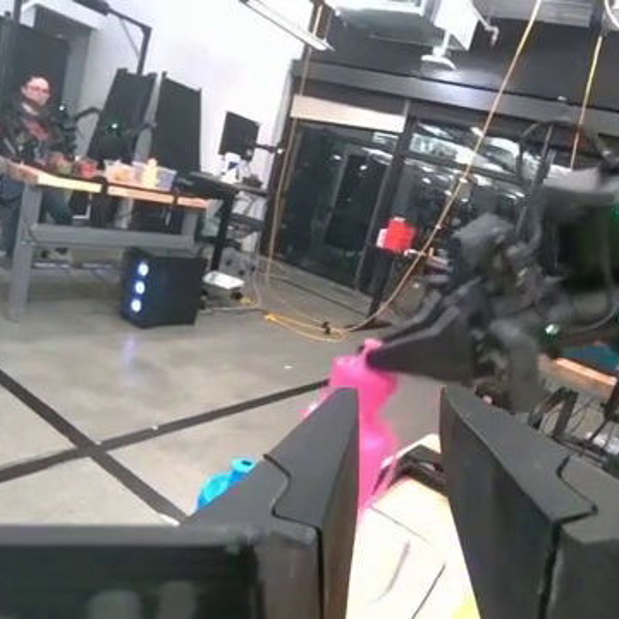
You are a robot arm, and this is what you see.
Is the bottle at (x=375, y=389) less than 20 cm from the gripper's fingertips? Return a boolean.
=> false
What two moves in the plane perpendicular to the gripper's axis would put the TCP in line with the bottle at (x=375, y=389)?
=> right 0.5 cm, then down 14.2 cm
